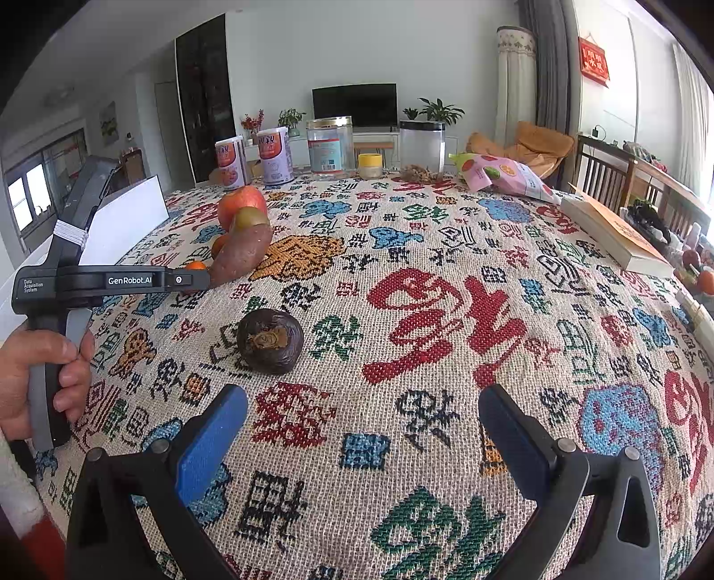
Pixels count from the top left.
Can you tell me which is farther away, the surface at (516,415) or the surface at (477,468)?

the surface at (477,468)

Can you tell me which is farther away, the surface at (206,281) or the surface at (403,84)?

the surface at (403,84)

Can you tell me which is farther away, the surface at (491,123) or the surface at (417,238)?

the surface at (491,123)

Please estimate how far the surface at (417,238) lies from the surface at (348,89).

280.6 centimeters

how far is the surface at (403,84) from the surface at (516,415) in real life

298.8 centimeters

The surface at (348,89) is how far from the camera?

212.5 centimeters

